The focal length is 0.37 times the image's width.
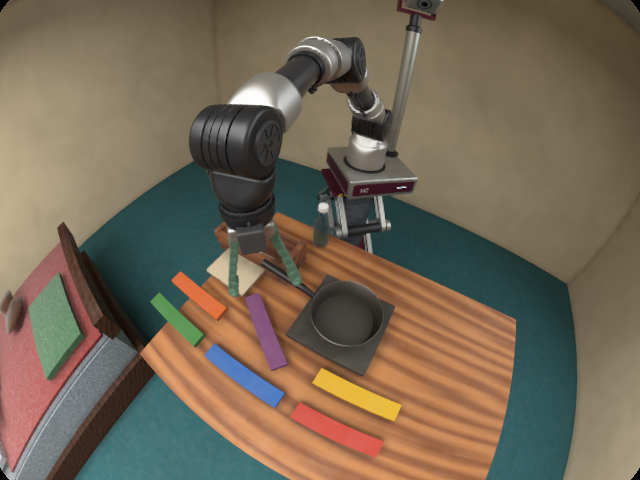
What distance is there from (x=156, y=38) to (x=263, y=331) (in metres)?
2.96

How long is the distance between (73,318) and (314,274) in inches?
50.89

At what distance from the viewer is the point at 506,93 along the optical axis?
1.18 m

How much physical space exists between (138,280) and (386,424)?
194.2 cm

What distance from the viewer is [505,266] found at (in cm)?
182.1

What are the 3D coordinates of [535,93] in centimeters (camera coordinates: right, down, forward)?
(166.5, -113.2, 102.4)

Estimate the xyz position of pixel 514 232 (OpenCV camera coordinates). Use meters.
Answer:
(1.970, -0.076, 1.833)

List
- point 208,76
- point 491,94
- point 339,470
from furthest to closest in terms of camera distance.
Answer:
point 208,76, point 491,94, point 339,470

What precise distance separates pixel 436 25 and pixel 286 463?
97.35 inches

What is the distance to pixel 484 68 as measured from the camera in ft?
3.81

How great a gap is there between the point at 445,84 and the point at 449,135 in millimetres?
451

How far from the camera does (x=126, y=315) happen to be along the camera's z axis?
1.24 m

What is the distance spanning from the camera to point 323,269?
734 millimetres

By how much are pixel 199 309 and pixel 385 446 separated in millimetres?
611

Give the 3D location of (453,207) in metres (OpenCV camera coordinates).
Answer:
(1.333, -0.325, 2.094)

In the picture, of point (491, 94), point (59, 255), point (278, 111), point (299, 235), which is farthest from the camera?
point (491, 94)

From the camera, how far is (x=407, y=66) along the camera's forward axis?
664mm

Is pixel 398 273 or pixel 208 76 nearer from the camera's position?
pixel 398 273

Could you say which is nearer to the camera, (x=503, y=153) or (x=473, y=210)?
(x=503, y=153)

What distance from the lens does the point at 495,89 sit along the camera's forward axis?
1.22 metres

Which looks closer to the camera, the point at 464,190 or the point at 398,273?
the point at 398,273

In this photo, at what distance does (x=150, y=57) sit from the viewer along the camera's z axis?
150.0 centimetres

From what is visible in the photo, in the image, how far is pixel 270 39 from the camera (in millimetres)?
1811
